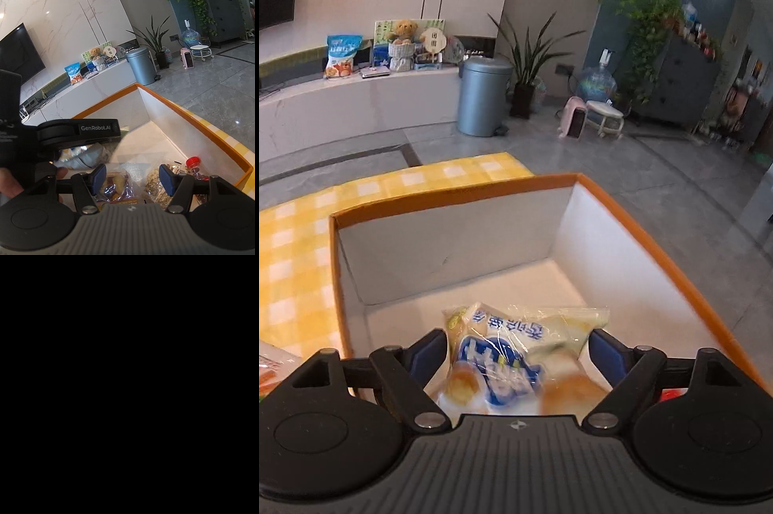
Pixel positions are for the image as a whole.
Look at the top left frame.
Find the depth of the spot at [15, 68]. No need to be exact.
1.25 meters
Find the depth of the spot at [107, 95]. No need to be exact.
1.68 meters
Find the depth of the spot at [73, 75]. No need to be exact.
1.62 meters
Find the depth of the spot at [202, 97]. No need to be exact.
1.06 meters
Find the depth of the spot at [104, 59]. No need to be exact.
1.60 meters
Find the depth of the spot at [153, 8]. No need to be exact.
1.53 meters
